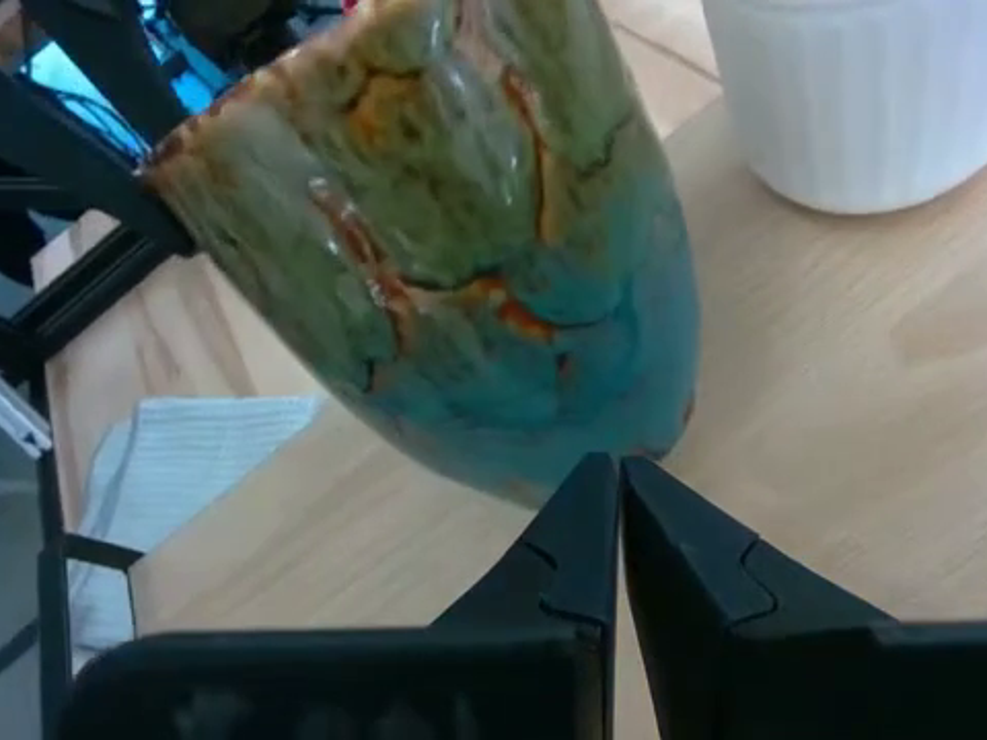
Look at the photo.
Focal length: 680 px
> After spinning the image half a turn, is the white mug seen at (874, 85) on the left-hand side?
yes
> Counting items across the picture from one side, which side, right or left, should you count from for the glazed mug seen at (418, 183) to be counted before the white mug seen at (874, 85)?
left
